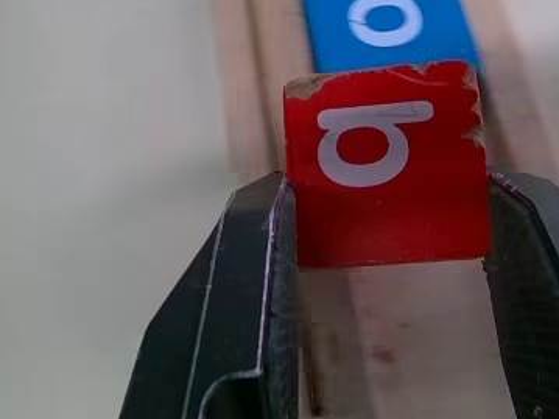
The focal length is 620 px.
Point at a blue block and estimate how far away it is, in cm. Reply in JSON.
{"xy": [379, 11], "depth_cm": 12.7}
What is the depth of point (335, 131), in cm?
9.9
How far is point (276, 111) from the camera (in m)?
0.123
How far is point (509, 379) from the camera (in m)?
0.087
